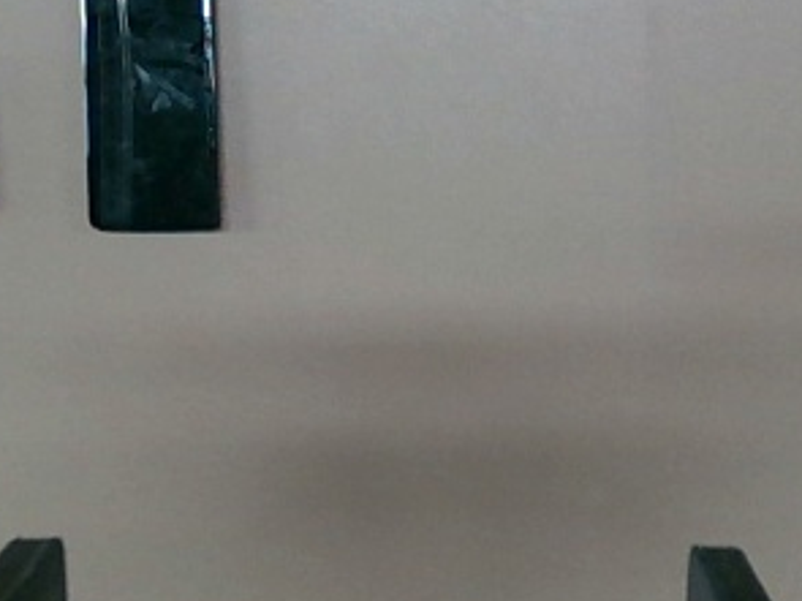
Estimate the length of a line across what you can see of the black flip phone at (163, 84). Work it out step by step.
True span ≈ 7.1 cm
Edges: (85, 87), (215, 83)
Apparent span = √((215 − 85)² + (87 − 83)²) = 130 px
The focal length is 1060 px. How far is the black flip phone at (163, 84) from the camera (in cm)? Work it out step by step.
Distance = focal length × true span ÷ apparent span = 1060 × 7.1 ÷ 130 = 57.9 cm
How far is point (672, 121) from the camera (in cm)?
57.2
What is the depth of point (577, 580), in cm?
59.3
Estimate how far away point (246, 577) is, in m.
0.596
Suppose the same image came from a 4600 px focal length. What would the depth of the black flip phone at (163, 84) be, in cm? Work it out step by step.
Distance = focal length × true span ÷ apparent span = 4600 × 7.1 ÷ 130 = 251.2 cm
